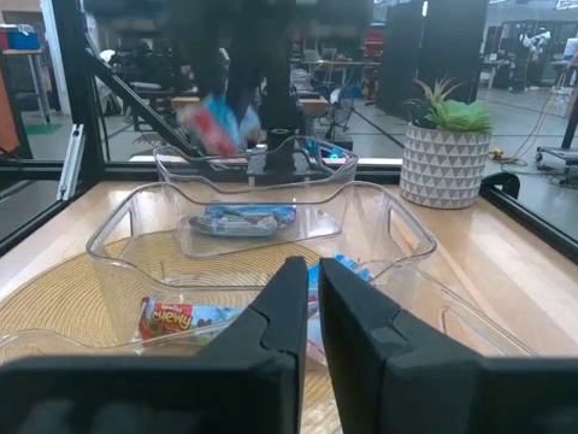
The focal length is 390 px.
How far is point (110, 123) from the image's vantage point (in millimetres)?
753

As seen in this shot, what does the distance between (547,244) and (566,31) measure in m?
4.811

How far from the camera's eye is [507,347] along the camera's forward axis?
341 millimetres

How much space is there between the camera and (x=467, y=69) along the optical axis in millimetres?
4132

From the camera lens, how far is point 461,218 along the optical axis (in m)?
0.613

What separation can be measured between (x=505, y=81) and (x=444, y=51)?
95.6 cm

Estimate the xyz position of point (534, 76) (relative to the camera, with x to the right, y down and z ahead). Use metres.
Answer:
(2.738, -1.570, 4.380)

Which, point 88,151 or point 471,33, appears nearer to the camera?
point 88,151

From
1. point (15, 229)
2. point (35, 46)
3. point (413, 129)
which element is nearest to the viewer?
point (15, 229)

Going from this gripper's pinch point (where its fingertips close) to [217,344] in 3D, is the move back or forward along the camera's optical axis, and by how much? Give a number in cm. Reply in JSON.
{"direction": "back", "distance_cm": 4.9}

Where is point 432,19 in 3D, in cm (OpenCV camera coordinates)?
(150.5, -206.4, 408.0)

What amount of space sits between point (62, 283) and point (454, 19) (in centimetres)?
460.7

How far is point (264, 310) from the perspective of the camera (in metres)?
0.071

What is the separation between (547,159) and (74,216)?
172.09 inches

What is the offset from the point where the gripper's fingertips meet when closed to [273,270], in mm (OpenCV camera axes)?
(-25, 43, 336)

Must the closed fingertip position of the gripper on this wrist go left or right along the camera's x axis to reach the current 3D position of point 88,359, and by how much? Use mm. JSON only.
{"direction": "left", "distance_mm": 25}

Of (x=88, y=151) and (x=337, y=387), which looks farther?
(x=88, y=151)

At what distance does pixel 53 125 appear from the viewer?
4.150 meters

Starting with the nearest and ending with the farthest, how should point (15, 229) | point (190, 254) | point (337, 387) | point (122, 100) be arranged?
point (337, 387)
point (190, 254)
point (15, 229)
point (122, 100)

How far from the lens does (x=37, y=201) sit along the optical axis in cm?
65.2

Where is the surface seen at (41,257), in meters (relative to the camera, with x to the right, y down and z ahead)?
(-0.311, 0.051, 0.473)

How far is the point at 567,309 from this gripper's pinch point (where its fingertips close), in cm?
40.9

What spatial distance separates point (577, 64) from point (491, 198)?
4029 mm

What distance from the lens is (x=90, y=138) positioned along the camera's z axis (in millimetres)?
707

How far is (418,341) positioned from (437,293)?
1.276 ft

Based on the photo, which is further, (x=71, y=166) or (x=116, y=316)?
(x=71, y=166)

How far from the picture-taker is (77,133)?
68.8cm
